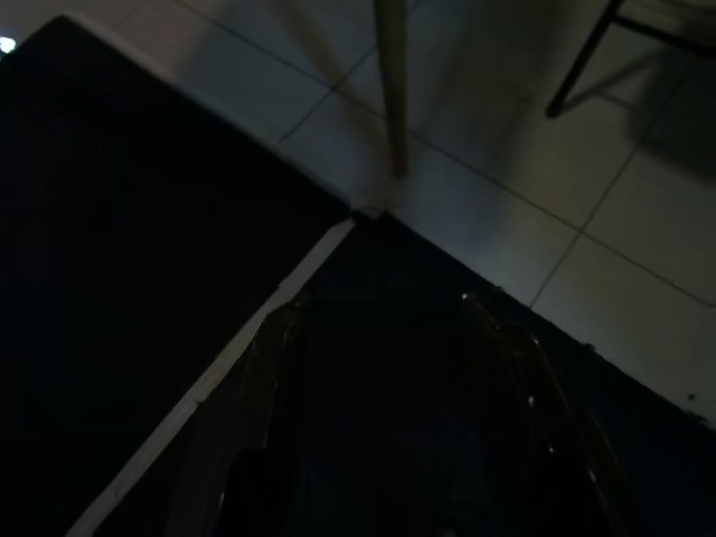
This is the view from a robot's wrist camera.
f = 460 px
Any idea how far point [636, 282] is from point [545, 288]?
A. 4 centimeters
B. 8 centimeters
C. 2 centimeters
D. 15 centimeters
D. 15 centimeters
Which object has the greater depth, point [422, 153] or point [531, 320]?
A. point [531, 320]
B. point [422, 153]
B. point [422, 153]
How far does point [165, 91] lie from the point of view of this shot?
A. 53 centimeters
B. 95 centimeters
B. 95 centimeters
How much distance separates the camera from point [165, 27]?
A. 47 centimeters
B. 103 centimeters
B. 103 centimeters
